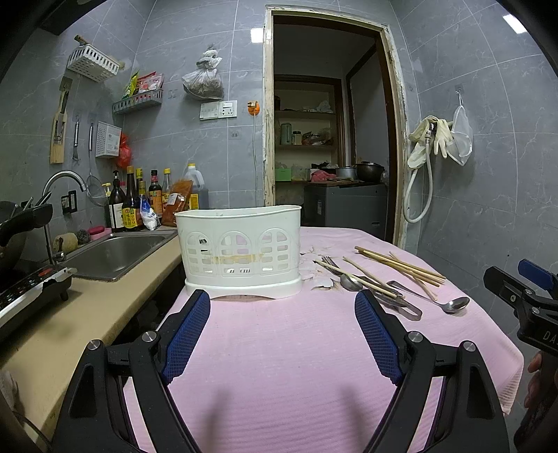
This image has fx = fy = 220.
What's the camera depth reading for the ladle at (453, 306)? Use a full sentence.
From the lens, the ladle at (453, 306) is about 22.3 centimeters away.

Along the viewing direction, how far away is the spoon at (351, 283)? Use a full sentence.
The range from the camera to the spoon at (351, 283) is 33.5 centimeters.

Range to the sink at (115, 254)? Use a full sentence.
The camera sees the sink at (115, 254) at a depth of 64.3 centimeters.

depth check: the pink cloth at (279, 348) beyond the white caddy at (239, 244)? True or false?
false

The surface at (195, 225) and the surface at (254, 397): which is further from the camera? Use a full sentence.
Measured from the camera, the farther of the surface at (195, 225) and the surface at (254, 397) is the surface at (195, 225).

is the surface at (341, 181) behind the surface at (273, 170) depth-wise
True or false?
true

